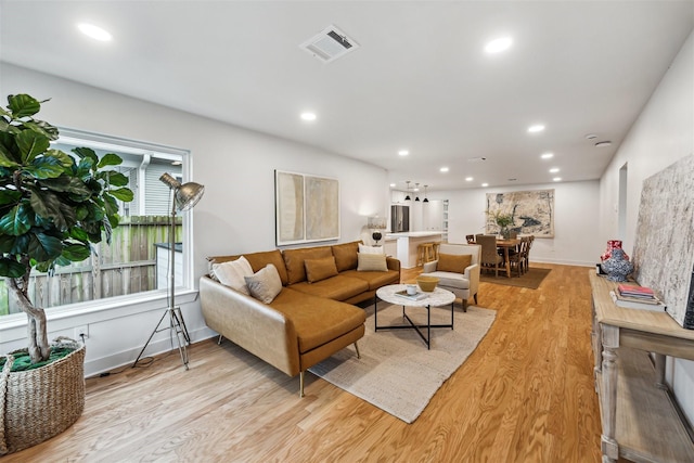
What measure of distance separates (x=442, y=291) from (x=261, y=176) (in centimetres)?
273

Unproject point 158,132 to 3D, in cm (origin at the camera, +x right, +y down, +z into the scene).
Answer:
(-191, -100, 278)

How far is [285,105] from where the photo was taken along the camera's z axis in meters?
2.77

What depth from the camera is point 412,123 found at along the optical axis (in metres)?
3.26

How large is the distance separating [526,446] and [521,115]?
299 cm

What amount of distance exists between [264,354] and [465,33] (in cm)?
266

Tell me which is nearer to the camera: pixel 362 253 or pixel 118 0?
pixel 118 0

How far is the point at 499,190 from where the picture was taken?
351 inches

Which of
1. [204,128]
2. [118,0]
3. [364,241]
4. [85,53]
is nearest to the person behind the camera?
[118,0]

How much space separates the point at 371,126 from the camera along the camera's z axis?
339 cm

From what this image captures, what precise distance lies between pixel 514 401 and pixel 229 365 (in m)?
2.39

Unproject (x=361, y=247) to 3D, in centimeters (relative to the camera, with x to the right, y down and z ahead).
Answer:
(25, 28, 466)

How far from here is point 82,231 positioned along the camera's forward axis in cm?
193

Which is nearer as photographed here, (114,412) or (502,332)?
(114,412)

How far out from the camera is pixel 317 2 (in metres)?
1.44

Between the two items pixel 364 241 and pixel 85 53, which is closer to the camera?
pixel 85 53

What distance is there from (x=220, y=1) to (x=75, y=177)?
57.2 inches

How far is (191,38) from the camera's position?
173 cm

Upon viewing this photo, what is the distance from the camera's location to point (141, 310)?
2646 millimetres

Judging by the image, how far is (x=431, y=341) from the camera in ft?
9.75

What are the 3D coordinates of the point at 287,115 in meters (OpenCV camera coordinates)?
(-0.65, -1.28, 3.03)

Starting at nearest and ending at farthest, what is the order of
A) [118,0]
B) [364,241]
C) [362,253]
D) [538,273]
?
[118,0] → [362,253] → [364,241] → [538,273]

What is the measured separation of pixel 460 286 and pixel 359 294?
1.44 metres
